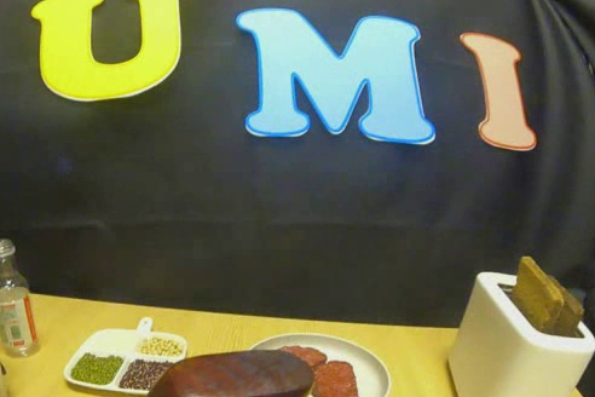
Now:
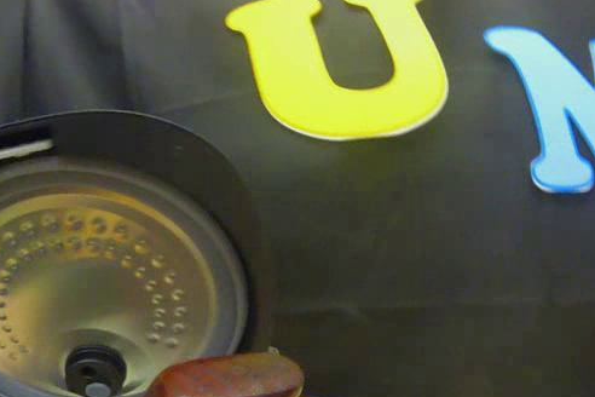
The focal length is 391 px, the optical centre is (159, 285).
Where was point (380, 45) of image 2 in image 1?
[137, 29]
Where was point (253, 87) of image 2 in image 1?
[37, 62]
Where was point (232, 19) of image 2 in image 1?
[36, 9]
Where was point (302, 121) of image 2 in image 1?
[65, 88]
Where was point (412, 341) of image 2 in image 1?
[149, 255]
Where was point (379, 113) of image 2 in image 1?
[120, 81]
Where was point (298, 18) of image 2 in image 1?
[83, 9]
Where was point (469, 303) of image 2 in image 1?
[195, 224]
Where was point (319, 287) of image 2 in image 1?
[72, 213]
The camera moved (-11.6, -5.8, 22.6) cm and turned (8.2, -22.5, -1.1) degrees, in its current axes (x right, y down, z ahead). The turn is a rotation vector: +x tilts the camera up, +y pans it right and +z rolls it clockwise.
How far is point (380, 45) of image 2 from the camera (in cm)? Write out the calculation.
In image 1: (137, 29)
Lens distortion: too large to triangulate
Depth by eye ≈ 42.3 cm
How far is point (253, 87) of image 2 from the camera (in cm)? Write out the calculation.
In image 1: (37, 62)
Lens distortion: too large to triangulate
Depth by eye ≈ 56.8 cm
